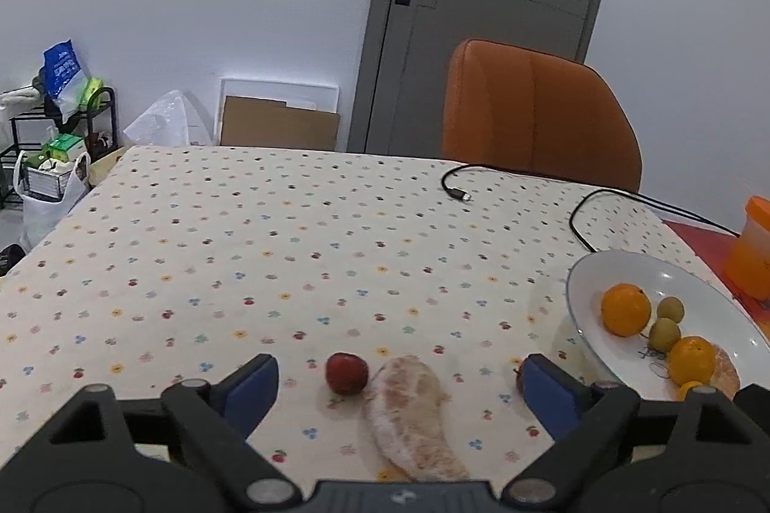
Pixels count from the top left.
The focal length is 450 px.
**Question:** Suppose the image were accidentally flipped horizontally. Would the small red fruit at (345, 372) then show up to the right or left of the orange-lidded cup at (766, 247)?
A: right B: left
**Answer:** A

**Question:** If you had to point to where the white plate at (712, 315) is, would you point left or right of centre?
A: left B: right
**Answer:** B

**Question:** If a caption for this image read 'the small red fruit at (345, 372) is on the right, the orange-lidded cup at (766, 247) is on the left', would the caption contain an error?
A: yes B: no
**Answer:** A

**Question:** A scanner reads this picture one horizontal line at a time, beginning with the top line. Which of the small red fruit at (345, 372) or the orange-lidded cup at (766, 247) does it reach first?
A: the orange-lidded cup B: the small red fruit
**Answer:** A

